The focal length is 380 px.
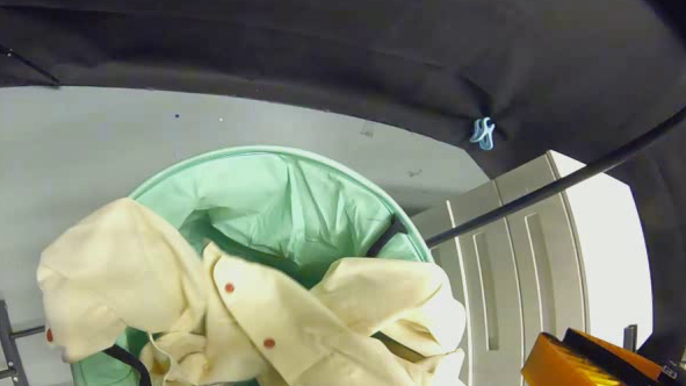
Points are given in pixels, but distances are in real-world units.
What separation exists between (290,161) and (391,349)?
0.258 m

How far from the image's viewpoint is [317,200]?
1.466 feet

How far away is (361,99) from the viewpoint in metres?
1.069

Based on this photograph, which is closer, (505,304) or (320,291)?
(320,291)

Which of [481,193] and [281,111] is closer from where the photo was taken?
[481,193]

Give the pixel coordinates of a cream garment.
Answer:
(291, 333)

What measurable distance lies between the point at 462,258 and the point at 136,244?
0.541 metres

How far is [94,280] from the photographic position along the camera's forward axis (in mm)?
262

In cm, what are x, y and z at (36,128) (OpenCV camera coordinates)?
(-69.8, -22.4, 66.4)

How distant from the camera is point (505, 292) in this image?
1.793 feet

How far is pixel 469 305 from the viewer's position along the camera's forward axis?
1.982ft

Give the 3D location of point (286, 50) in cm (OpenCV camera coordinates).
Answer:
(-10.4, -39.3, 84.5)

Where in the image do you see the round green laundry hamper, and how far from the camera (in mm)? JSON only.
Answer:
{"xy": [268, 159], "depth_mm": 407}

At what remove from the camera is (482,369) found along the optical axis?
54.0 centimetres

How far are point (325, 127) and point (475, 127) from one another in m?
0.578

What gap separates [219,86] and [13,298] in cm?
76.9

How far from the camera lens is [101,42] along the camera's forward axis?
26.19 inches

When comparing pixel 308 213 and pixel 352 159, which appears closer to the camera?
pixel 308 213

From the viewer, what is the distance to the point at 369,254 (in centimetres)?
41.5
